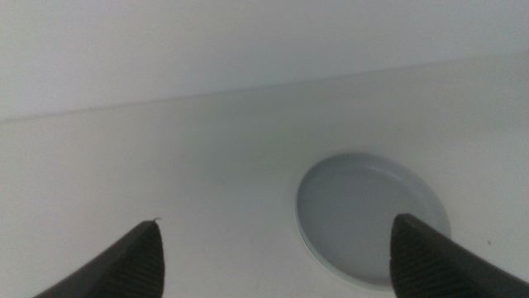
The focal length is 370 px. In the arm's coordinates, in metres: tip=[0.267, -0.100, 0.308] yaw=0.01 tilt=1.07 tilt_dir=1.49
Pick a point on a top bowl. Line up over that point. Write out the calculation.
Top bowl: at (372, 217)
Going straight down, the gripper lands: below the image
Offset right in the image ~ 0.176 m
Offset up in the image ~ 0.188 m
Image right, in the arm's axes = (cos(yaw), sin(yaw)) = (cos(0.01), sin(0.01)) = (1.000, 0.010)
Image up, in the arm's axes = (-sin(yaw), cos(yaw)) = (-0.010, 1.000)
Move = offset right * image right + offset up * image up = 0.176 * (1.000, 0.010) + 0.188 * (-0.010, 1.000) = (0.174, 0.190) m
New position = tip + move = (0.267, -0.100) + (0.174, 0.190) = (0.441, 0.090) m
Distance to move = sqrt(0.174**2 + 0.190**2) = 0.258 m
Lined up already (within 0.02 m)? 0.258 >= 0.02, so no
